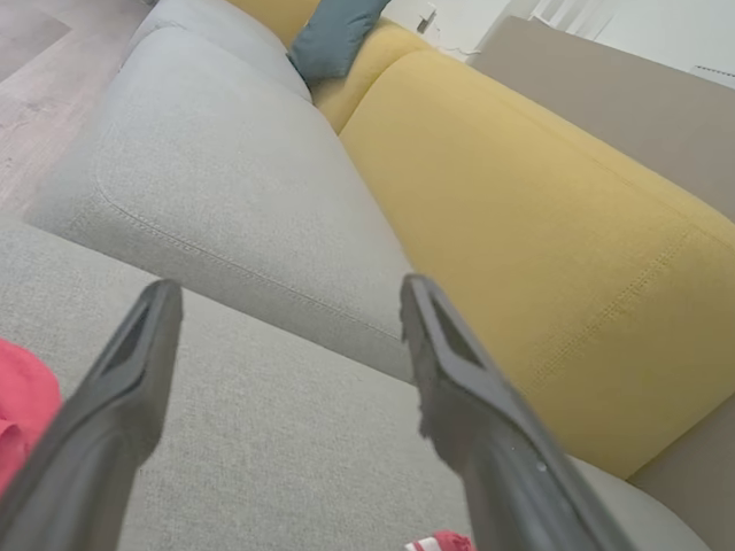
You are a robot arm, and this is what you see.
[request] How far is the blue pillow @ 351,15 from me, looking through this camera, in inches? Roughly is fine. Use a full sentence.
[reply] Seen from the camera, the blue pillow @ 351,15 lies at a depth of 71 inches.
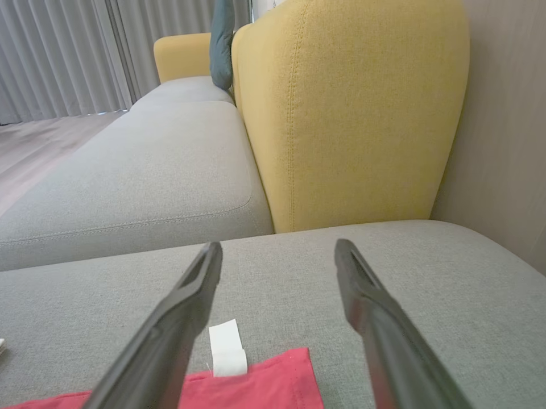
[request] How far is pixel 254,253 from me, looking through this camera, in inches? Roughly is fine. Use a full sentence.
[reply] Seen from the camera, pixel 254,253 lies at a depth of 14 inches.
